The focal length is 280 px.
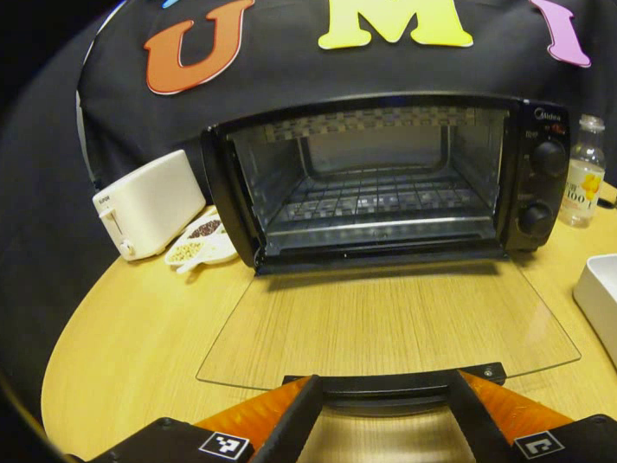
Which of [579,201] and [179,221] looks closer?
[579,201]

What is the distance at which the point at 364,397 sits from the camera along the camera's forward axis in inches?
5.31

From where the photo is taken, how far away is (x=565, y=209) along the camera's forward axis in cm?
24.7

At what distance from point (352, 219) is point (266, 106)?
1.296 ft

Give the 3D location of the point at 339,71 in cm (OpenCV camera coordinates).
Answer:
(3.3, -37.0, 47.5)

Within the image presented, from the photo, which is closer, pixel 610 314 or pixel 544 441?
pixel 544 441

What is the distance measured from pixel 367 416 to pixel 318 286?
0.509 feet

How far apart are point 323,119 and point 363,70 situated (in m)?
0.38

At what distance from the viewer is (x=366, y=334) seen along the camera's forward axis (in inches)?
8.08

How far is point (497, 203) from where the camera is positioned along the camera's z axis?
8.05 inches

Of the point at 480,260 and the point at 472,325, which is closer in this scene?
the point at 472,325

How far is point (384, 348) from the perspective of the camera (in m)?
0.19

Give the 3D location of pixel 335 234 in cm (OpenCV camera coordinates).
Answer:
(2.7, 0.4, 27.8)

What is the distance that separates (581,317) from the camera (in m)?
0.14

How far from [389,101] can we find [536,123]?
0.12 metres

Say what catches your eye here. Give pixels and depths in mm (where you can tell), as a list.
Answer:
- white dish [613,292]
- white toaster [150,202]
- clear bottle [584,171]
- black electric oven [392,176]: 405 mm

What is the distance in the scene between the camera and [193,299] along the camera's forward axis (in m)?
0.31

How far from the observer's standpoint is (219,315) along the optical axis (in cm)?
27.2
